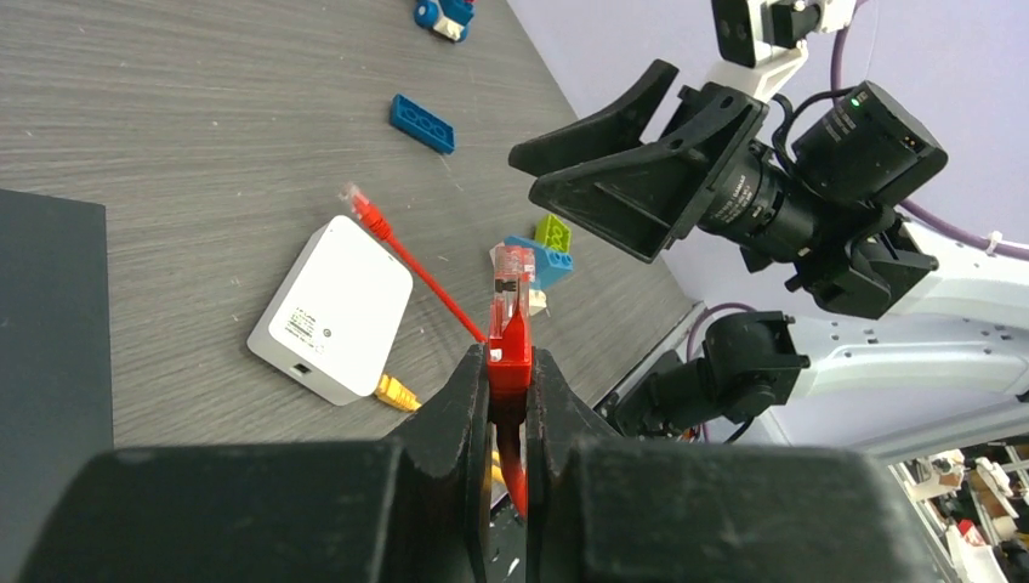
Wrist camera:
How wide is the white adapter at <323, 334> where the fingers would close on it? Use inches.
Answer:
Roughly 2.8 in.
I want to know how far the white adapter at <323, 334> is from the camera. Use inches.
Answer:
Roughly 11.2 in.
